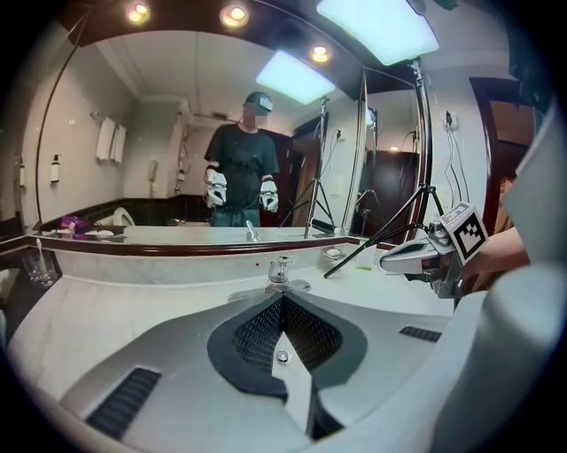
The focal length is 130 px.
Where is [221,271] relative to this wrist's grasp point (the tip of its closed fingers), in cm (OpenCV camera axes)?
(-18.8, 8.9, 26.5)

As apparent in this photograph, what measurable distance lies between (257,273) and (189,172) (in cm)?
183.6

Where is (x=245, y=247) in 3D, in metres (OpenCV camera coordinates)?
(-0.107, 0.070, 0.395)

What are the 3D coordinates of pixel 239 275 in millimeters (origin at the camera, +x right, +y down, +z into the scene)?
(-134, 167, 408)

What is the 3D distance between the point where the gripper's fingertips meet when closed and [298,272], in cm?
42.3

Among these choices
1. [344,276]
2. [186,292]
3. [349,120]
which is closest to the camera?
[186,292]

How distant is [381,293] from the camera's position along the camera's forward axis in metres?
0.415

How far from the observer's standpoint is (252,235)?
52.2 cm

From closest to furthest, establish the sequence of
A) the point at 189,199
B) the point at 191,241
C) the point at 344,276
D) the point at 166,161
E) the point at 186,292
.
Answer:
the point at 186,292, the point at 344,276, the point at 191,241, the point at 166,161, the point at 189,199

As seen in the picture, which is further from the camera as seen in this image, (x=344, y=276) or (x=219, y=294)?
(x=344, y=276)

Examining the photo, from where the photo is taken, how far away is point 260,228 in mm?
1013

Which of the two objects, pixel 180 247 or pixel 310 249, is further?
pixel 310 249

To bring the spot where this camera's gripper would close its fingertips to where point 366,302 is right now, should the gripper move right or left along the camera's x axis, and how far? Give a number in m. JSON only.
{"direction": "right", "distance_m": 0.282}

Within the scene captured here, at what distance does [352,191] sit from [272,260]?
81.2cm

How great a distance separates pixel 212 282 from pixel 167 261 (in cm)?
14.5

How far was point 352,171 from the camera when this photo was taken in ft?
2.986

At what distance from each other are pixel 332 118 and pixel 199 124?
5.596ft

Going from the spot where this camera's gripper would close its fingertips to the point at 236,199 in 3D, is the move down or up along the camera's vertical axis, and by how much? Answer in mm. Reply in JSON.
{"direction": "up", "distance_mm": 229}

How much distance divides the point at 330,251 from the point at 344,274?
0.127 metres

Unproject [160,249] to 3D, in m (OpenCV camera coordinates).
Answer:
(-0.316, 0.065, 0.279)

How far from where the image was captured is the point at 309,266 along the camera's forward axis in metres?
0.554

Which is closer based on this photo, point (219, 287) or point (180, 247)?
point (180, 247)

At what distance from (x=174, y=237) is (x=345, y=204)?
3.789ft

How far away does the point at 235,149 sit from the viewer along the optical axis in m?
0.801

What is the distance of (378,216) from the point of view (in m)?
0.784

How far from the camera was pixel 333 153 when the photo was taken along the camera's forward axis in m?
1.023

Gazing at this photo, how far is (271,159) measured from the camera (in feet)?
3.078
